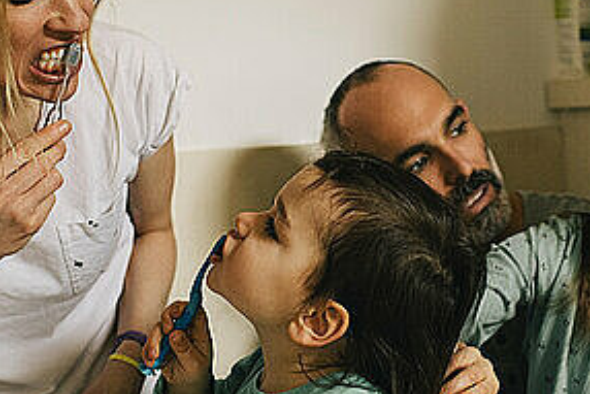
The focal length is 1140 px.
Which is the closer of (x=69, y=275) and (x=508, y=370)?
(x=69, y=275)

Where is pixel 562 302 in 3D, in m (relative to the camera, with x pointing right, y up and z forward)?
(0.27, -0.11, 1.15)

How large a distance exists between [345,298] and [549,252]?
375mm

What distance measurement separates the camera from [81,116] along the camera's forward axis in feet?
3.25

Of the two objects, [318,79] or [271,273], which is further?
[318,79]

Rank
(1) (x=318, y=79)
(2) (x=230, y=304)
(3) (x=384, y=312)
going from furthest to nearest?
1. (1) (x=318, y=79)
2. (2) (x=230, y=304)
3. (3) (x=384, y=312)

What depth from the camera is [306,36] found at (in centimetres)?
117

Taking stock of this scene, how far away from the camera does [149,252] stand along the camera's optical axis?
108 centimetres

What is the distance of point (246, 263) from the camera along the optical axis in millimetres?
902

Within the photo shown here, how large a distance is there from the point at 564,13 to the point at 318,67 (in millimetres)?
357

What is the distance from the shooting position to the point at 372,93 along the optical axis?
121 centimetres

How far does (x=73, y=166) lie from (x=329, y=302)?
0.91ft

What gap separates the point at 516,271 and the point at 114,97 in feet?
1.45

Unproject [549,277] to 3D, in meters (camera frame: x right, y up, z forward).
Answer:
(0.26, -0.08, 1.16)

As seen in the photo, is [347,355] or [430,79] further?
[430,79]

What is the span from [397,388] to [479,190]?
46 centimetres

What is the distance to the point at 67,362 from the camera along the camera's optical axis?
1026mm

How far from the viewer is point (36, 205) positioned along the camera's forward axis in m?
0.88

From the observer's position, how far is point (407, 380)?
2.89ft

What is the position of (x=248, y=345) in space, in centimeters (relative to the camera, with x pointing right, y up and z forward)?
(-4, -14, 110)

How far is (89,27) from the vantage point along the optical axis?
96cm

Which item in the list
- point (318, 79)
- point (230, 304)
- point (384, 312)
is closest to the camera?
point (384, 312)

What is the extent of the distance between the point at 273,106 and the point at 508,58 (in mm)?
349
